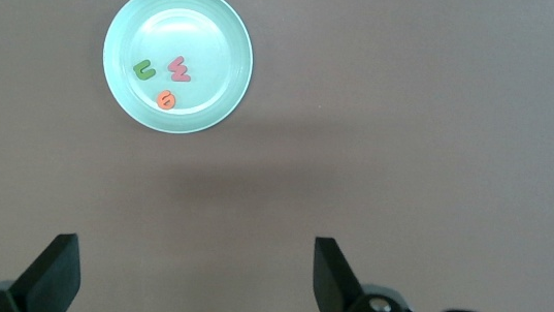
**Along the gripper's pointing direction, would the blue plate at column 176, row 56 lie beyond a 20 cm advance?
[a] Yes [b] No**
a

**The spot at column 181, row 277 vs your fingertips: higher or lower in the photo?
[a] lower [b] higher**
a

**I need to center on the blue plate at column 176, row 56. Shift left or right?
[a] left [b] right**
a

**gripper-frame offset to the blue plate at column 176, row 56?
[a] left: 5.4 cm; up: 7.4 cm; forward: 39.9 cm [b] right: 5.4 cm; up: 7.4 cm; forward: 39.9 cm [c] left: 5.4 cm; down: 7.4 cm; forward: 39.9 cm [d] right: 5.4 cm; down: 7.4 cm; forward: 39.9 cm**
a

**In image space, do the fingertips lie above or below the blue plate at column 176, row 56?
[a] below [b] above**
a

